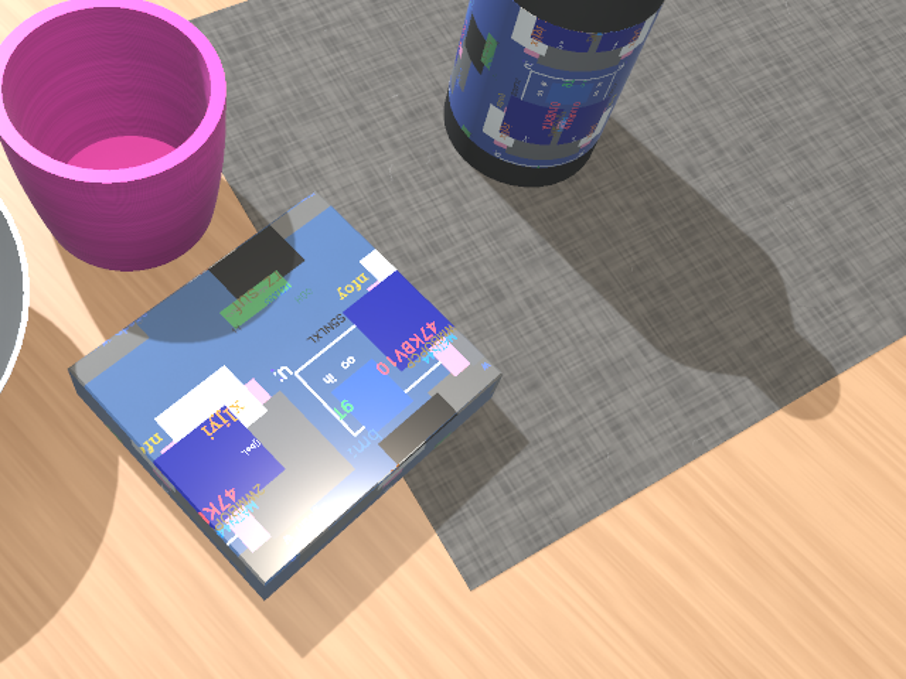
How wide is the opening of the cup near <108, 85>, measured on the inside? 67 mm
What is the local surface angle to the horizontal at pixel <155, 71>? 86°
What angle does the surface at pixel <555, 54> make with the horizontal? 90°
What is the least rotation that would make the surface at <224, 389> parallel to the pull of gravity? 90°
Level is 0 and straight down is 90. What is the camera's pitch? 63°
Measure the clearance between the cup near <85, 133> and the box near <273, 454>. 17 mm
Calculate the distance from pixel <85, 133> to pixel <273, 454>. 156 mm
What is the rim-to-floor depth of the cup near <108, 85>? 68 mm
